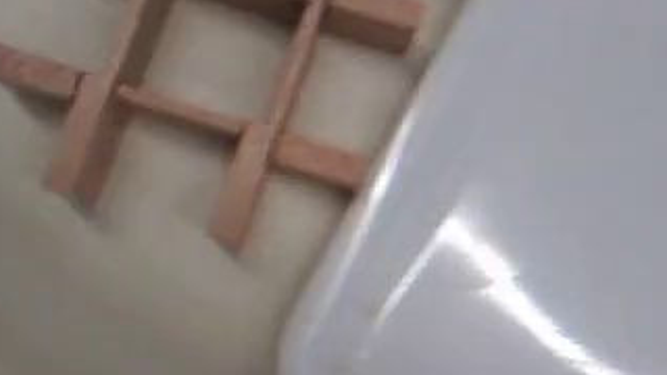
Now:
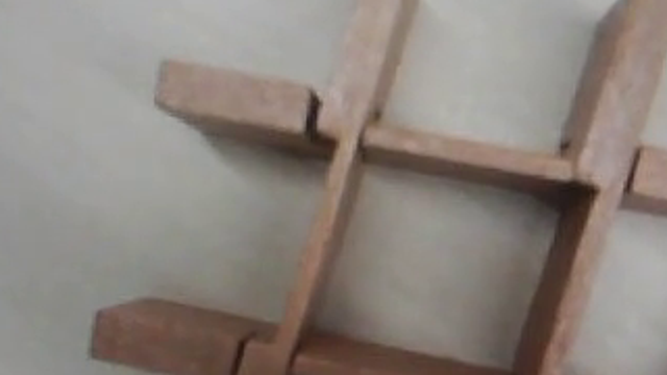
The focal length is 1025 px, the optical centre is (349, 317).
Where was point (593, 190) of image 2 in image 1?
[306, 1]
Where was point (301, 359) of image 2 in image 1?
[120, 88]
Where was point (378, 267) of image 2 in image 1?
[177, 57]
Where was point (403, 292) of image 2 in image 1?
[192, 76]
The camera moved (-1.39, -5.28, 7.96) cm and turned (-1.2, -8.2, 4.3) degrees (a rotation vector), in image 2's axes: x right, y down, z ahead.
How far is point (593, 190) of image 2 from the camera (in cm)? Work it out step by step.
In image 1: (306, 1)
Lens distortion: small
Without the rotation = (306, 1) rotated by (1.2, 8.2, -4.3) degrees = (428, -25)
Parallax in y = -25 - 190 = -215 px
Pixels from centre = -25 - 317 = -342 px
Depth = (focal length * move down - pixels from centre * move ahead) / parallax = (1025 * (-5.28) - (-342) * 7.96) / (-215) = (-5412 - (-2722.32)) / (-215) = -2689.68 / (-215) = 12.5 cm
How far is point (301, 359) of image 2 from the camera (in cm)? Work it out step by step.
In image 1: (120, 88)
Lens distortion: small
Without the rotation = (120, 88) rotated by (1.2, 8.2, -4.3) degrees = (253, 83)
Parallax in y = 83 - 359 = -276 px
Pixels from centre = 83 - 317 = -234 px
Depth = (focal length * move down - pixels from centre * move ahead) / parallax = (1025 * (-5.28) - (-234) * 7.96) / (-276) = (-5412 - (-1862.64)) / (-276) = -3549.36 / (-276) = 12.9 cm
